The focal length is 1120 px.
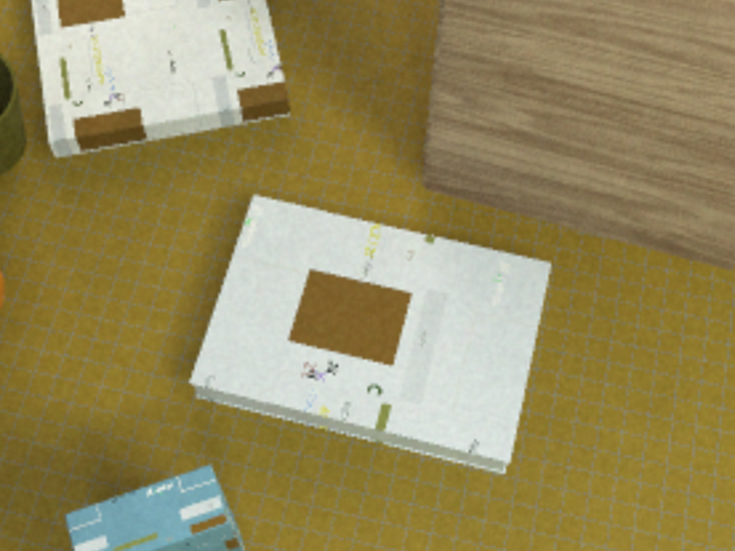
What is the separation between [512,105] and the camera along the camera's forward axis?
781mm

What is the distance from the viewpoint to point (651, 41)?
26.87 inches

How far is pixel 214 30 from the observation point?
0.96 meters

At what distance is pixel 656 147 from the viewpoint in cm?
77.6

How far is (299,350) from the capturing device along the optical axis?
826mm

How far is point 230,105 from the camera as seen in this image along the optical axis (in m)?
0.92

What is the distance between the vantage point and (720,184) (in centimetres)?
79.3

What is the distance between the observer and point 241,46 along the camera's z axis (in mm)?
949

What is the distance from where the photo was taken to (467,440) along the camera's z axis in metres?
0.80
